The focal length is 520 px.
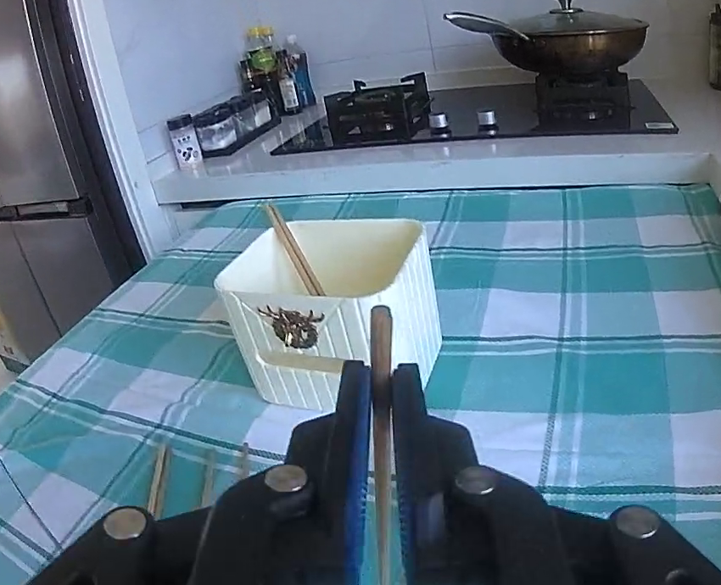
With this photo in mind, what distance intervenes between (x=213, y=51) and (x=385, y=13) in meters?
0.449

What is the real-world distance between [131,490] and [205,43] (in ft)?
3.489

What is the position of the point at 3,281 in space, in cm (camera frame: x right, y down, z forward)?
(-119.0, -0.6, 144.9)

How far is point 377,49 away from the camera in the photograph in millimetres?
1255

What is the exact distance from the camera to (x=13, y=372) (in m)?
2.009

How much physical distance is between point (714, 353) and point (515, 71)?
98.4 cm

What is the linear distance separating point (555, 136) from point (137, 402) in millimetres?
707

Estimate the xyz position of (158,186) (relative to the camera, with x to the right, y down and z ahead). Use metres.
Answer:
(-0.422, -0.212, 1.012)

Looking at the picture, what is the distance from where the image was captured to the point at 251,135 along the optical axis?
1.142 metres

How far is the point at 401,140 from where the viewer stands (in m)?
0.888

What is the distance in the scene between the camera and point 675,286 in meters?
0.479

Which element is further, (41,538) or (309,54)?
(309,54)

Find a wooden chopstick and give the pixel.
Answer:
[382, 465]

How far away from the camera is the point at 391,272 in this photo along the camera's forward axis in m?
0.471

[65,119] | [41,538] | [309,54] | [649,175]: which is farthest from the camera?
[309,54]

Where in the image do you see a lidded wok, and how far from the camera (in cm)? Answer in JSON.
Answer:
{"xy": [565, 41], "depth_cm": 75.1}

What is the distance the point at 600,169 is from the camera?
2.240 ft

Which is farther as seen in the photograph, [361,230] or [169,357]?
[169,357]

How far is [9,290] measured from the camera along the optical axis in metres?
1.463
